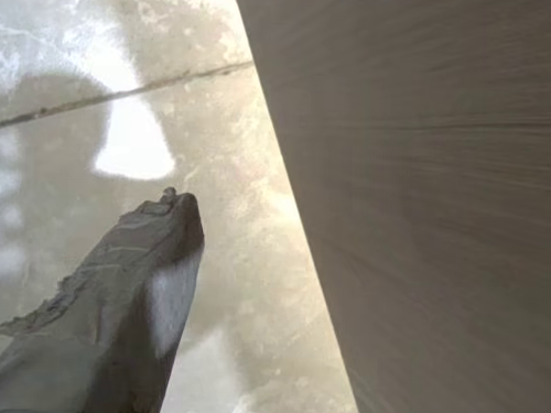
distance camera the spot at (422,62) -> 14.9 cm
In terms of distance to the camera, which is greater: the spot at (386,129) or the spot at (19,213)? -> the spot at (19,213)
From the camera, how far is the spot at (96,165)? -> 55.4 cm
